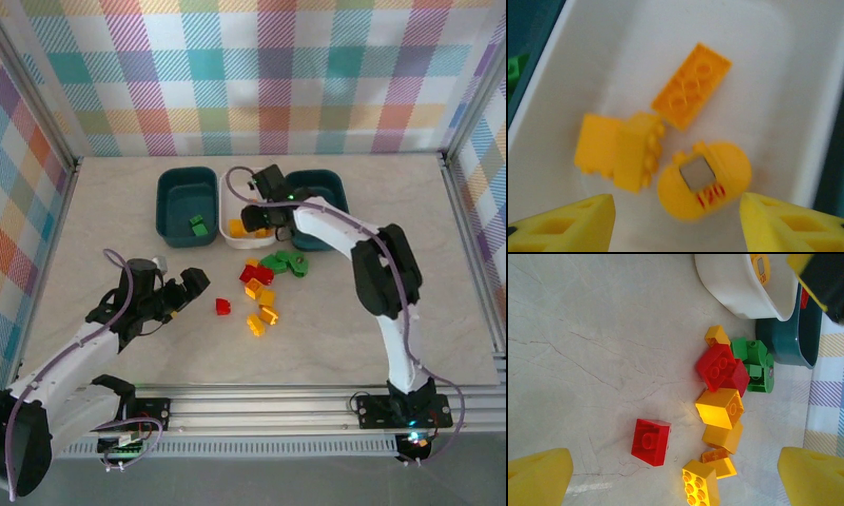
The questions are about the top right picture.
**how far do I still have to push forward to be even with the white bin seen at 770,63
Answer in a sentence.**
Projected onto the approach axis, the distance from the fingertips to the white bin seen at 770,63 comes to 11 cm.

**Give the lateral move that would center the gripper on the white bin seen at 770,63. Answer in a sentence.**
The side offset from the fingertips to the white bin seen at 770,63 works out to 8 cm right.

